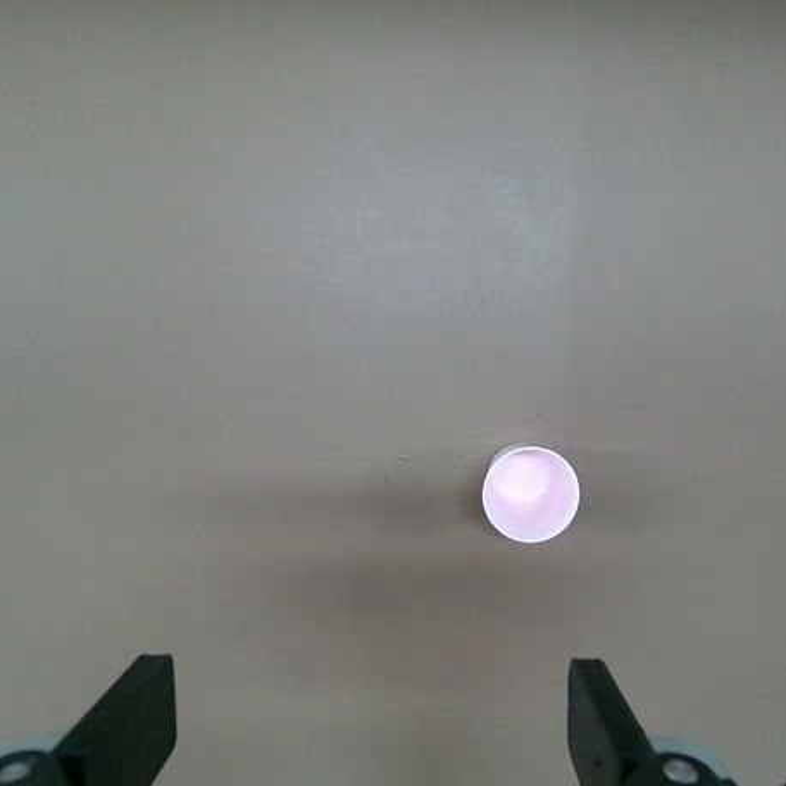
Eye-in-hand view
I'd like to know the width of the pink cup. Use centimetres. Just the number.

8.1

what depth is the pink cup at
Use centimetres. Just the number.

59.5

